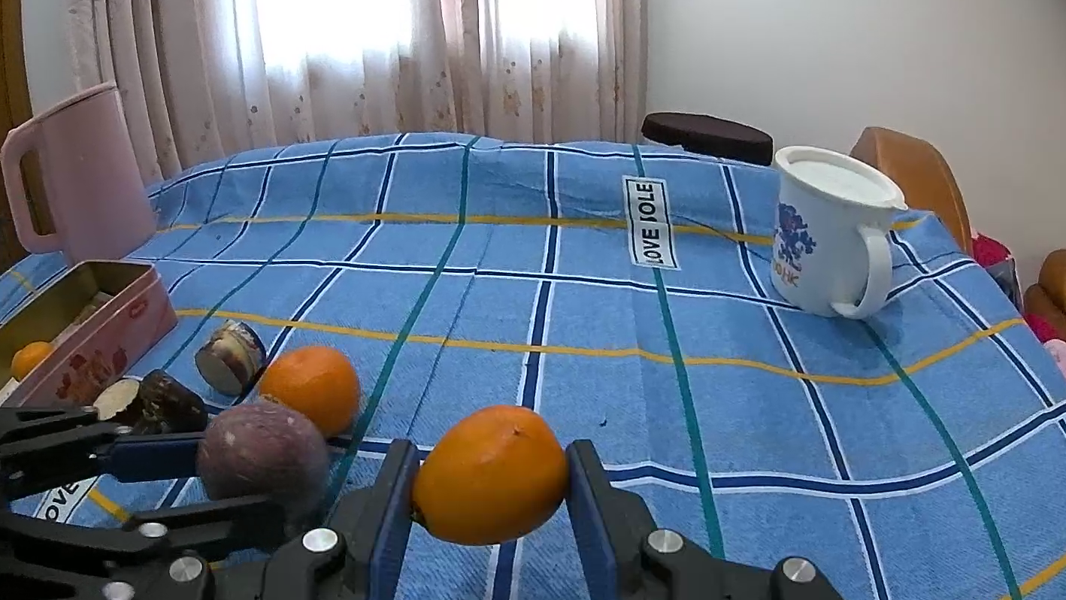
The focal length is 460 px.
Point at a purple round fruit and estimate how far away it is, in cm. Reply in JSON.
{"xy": [263, 447], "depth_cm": 13.8}
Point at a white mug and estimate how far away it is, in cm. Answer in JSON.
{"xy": [831, 258], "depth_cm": 23.1}
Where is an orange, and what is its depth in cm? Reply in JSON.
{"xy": [492, 481], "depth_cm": 9.9}
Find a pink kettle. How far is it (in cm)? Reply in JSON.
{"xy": [100, 207], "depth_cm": 38.3}
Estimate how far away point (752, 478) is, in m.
0.163
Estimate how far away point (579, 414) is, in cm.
20.1
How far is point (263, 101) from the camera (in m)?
0.982
